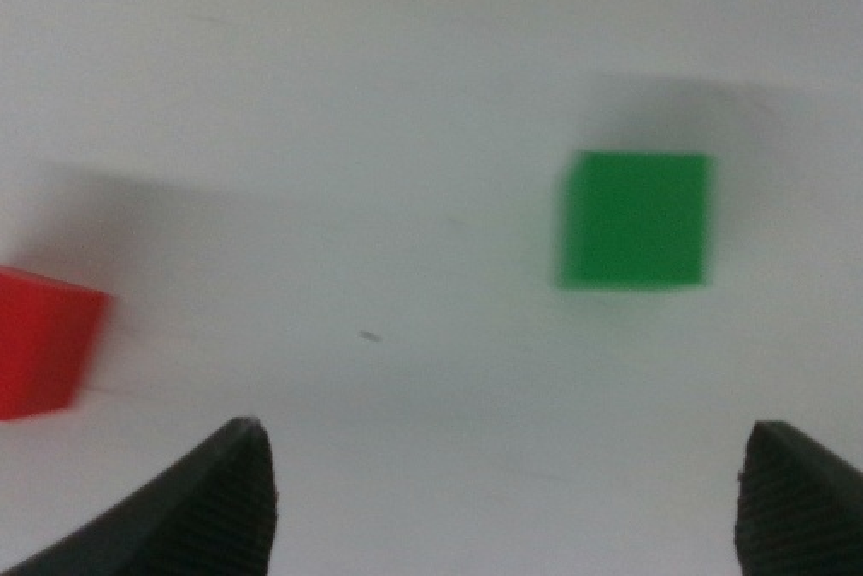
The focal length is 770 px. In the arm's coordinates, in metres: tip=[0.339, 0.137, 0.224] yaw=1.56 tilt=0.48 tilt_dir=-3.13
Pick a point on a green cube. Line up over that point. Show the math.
Green cube: pixel (636, 217)
Going straight down, the gripper lands at: (487, 406)
Offset right in the picture ~ 0.055 m
Offset up in the picture ~ 0.074 m
Picture right, in the arm's axes = (cos(yaw), sin(yaw)) = (cos(1.56), sin(1.56)) = (0.011, 1.000)
Picture up, in the arm's axes = (-sin(yaw), cos(yaw)) = (-1.000, 0.011)
Move = offset right * picture right + offset up * picture up = 0.055 * (0.011, 1.000) + 0.074 * (-1.000, 0.011) = (-0.073, 0.056) m
Goal = tip + move = (0.339, 0.137) + (-0.073, 0.056) = (0.266, 0.193) m
Length of the move = sqrt((-0.073)**2 + 0.056**2) = 0.092 m
Lined up to begin with (within 0.02 m)? 0.092 >= 0.02, so no
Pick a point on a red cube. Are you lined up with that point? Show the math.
Red cube: pixel (4, 337)
Going straight down, the gripper lands at: (487, 406)
Offset right in the picture ~ -0.168 m
Offset up in the picture ~ 0.025 m
Picture right, in the arm's axes = (cos(yaw), sin(yaw)) = (cos(1.56), sin(1.56)) = (0.011, 1.000)
Picture up, in the arm's axes = (-sin(yaw), cos(yaw)) = (-1.000, 0.011)
Move = offset right * picture right + offset up * picture up = -0.168 * (0.011, 1.000) + 0.025 * (-1.000, 0.011) = (-0.027, -0.168) m
Goal = tip + move = (0.339, 0.137) + (-0.027, -0.168) = (0.312, -0.031) m
Length of the move = sqrt((-0.027)**2 + (-0.168)**2) = 0.170 m
Lined up (within 0.02 m)? 0.170 >= 0.02, so no
